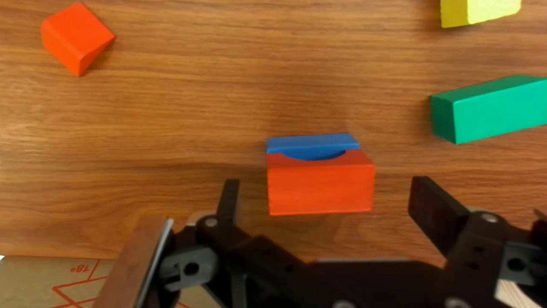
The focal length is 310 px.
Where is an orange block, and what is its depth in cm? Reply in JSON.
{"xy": [321, 188], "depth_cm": 18.0}
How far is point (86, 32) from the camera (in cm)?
19.7
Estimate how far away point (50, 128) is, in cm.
22.8
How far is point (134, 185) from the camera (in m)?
0.243
